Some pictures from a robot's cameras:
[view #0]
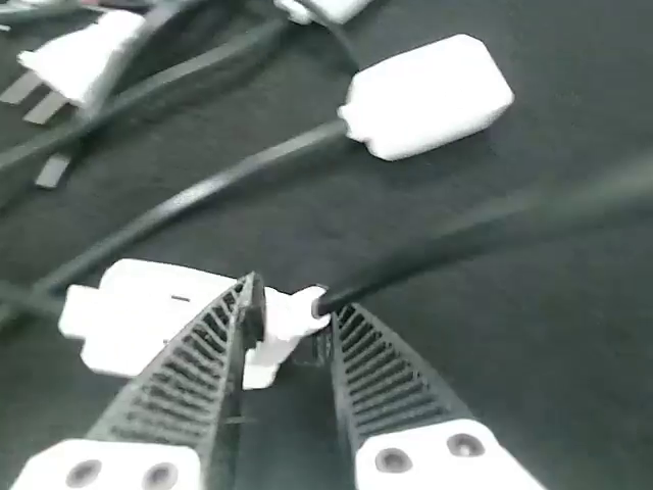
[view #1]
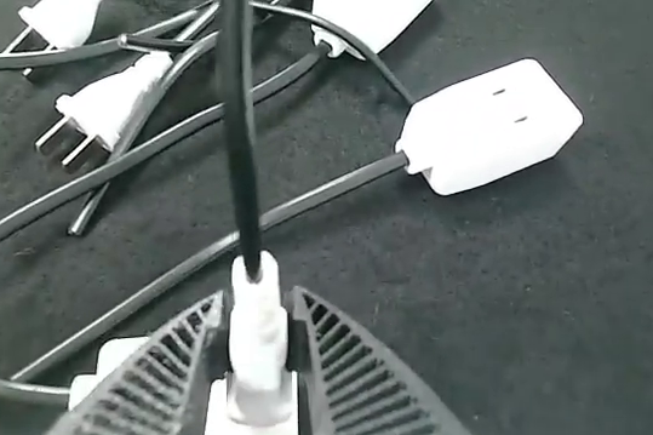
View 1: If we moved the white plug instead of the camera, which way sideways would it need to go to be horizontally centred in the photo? right
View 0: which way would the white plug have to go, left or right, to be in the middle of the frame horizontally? left
